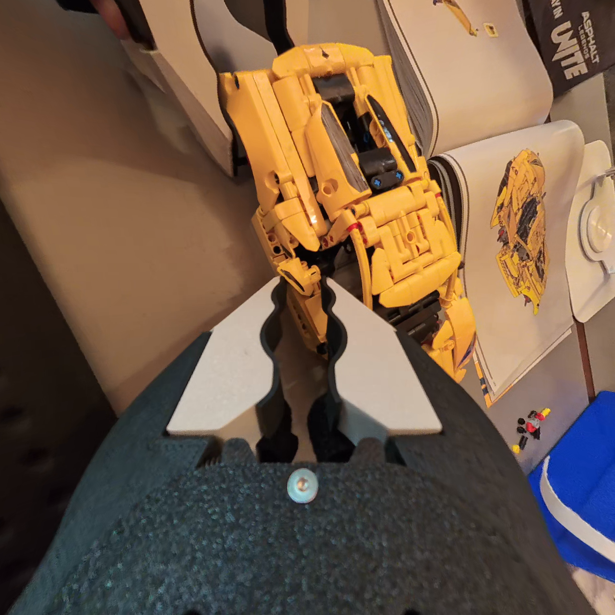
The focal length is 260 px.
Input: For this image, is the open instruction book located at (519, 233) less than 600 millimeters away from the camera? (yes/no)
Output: Yes.
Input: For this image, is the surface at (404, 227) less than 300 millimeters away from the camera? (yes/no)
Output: Yes.
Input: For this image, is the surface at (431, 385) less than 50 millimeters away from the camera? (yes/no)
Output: No.
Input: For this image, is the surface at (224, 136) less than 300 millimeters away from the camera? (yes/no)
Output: Yes.
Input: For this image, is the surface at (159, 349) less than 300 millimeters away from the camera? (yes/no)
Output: Yes.
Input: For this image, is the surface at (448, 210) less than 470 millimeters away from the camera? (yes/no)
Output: Yes.
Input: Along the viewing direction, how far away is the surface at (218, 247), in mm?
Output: Approximately 168 millimeters.
